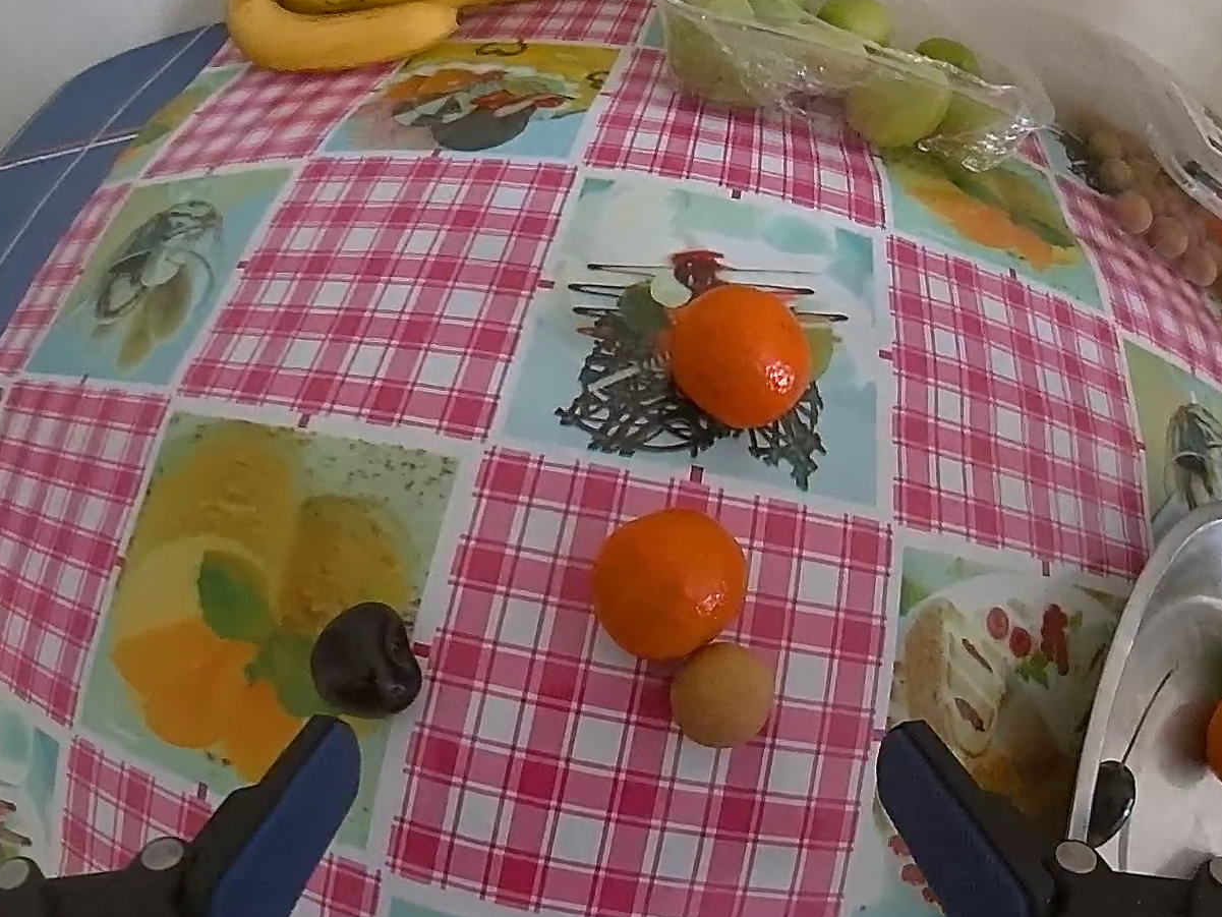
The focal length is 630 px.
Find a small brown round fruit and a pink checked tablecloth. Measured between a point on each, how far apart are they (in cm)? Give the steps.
Small brown round fruit: at (722, 694), depth: about 13.8 cm
Pink checked tablecloth: at (400, 280), depth: about 19.6 cm
Offset in the image plane: about 16.0 cm
Depth offset = 19.6 - 13.8 = 5.8 cm
Straight-line distance = sqrt(offset in the image plane^2 + depth offset^2) = sqrt(16.0^2 + 5.8^2) = 17.0 cm
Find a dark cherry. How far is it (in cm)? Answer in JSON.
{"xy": [366, 662], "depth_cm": 13.8}
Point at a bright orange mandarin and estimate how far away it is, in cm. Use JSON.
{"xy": [670, 582], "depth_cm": 13.5}
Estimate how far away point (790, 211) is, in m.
0.21
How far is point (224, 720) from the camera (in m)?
0.15
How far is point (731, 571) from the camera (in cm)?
13.9
